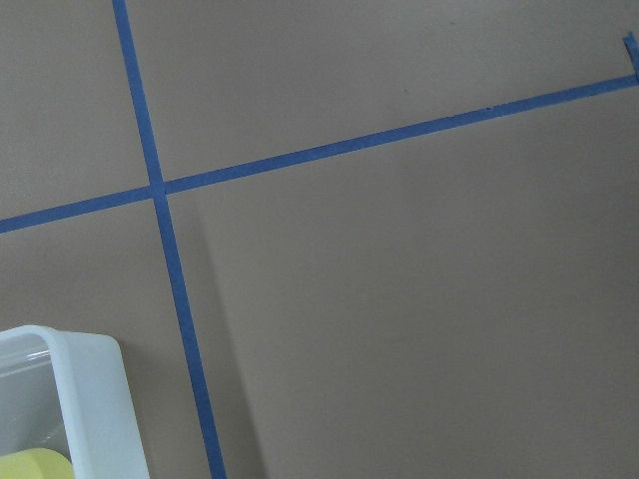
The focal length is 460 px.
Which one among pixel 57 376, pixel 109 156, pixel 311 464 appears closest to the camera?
pixel 57 376

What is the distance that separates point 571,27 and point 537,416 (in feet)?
1.025

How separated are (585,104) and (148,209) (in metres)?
0.355

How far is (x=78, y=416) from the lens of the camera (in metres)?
0.240

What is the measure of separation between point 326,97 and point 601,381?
299mm

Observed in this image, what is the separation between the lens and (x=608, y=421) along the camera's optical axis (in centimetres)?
34.0

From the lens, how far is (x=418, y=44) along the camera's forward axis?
0.376m

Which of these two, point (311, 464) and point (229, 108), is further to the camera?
point (229, 108)

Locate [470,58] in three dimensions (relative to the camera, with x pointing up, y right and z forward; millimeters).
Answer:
(149, 122, 376)

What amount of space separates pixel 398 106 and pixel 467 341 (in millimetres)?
189

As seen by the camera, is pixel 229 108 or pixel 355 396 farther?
pixel 229 108

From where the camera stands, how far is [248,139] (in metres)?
0.360

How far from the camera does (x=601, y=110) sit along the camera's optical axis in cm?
37.3

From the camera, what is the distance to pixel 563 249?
0.356 m

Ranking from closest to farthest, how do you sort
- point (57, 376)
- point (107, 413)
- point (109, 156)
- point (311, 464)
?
point (57, 376) → point (107, 413) → point (311, 464) → point (109, 156)

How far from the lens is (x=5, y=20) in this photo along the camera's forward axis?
36.6 cm

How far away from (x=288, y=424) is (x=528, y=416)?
0.175m

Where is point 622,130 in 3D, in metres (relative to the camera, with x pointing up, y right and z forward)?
(0.090, 0.243, 0.371)

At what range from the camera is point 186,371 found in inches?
13.19

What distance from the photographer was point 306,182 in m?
0.357

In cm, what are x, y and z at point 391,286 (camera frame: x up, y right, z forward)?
(-3.3, 5.4, 34.8)

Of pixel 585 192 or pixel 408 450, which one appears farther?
pixel 585 192

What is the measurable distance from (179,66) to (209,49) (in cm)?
2.7
